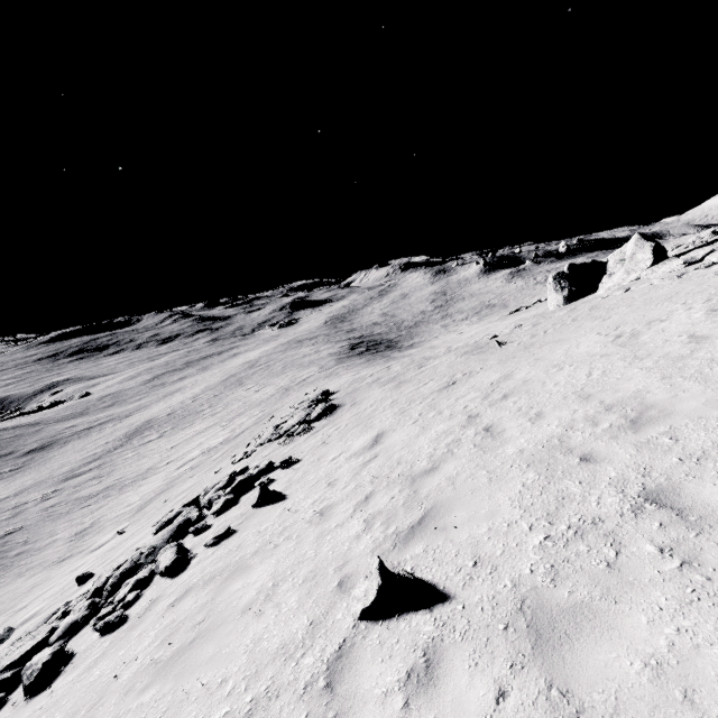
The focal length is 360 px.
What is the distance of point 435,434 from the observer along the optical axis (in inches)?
373

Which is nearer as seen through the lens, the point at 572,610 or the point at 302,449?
the point at 572,610

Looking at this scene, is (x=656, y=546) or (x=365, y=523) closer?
(x=656, y=546)

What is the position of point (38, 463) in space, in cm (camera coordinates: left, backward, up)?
(3611, -4047, -1182)

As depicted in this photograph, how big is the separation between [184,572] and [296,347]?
61.3 metres

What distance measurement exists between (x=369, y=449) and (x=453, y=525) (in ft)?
17.9

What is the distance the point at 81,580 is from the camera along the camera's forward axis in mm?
13781

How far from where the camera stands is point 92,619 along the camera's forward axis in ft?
28.2

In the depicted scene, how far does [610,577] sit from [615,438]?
3.03 meters

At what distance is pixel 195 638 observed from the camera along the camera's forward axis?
5766 millimetres

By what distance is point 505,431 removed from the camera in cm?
789

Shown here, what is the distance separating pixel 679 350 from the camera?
8.10m

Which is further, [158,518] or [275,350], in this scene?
[275,350]

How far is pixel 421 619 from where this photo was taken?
4086 mm

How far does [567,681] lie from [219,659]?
4.53 metres

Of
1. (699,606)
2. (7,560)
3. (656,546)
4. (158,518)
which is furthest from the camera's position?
(7,560)

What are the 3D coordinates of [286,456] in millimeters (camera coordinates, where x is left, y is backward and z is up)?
(2953, -14648, -3960)

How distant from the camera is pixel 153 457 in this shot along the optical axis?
30297 mm

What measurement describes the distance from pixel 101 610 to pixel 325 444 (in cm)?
752

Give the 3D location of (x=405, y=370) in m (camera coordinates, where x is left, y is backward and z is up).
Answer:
(-2.93, -22.59, -0.74)

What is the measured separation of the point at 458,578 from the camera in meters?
4.41

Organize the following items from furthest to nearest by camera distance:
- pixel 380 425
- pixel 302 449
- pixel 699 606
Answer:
pixel 302 449
pixel 380 425
pixel 699 606

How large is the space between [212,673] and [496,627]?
12.8 ft
